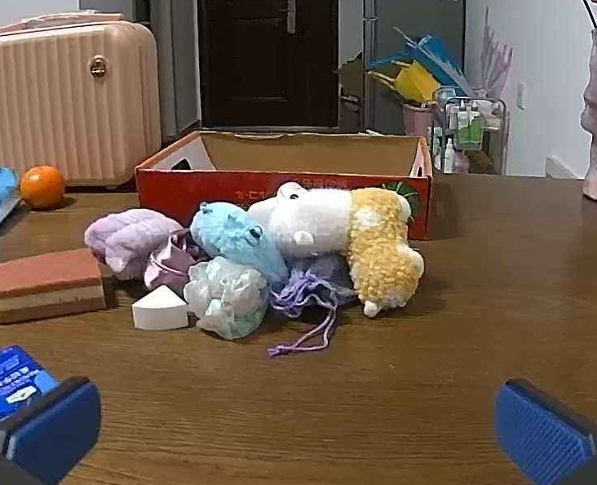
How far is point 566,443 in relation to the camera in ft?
0.323

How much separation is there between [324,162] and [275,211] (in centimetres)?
37.8

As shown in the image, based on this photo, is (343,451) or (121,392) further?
(121,392)

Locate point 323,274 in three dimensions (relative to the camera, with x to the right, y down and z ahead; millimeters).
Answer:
(20, 26, 498)

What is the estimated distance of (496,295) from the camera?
52.1cm

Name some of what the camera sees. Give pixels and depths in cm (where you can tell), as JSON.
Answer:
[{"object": "red cardboard box", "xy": [283, 175]}, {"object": "soft toys", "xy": [269, 251], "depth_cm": 47.8}]

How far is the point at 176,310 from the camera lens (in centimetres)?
46.8

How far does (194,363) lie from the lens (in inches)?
16.74

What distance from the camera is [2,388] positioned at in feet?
1.124

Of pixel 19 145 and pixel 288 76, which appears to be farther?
pixel 288 76

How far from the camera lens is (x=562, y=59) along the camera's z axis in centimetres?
158.3

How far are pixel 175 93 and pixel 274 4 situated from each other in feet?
3.726

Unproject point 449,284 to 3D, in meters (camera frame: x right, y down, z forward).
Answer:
(0.139, 0.039, 0.545)

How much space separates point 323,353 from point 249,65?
192.42 inches

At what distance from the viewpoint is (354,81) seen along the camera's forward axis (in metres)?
4.583

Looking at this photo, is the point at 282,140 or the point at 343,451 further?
the point at 282,140

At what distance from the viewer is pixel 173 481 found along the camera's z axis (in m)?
0.312

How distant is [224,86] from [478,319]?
491.1cm
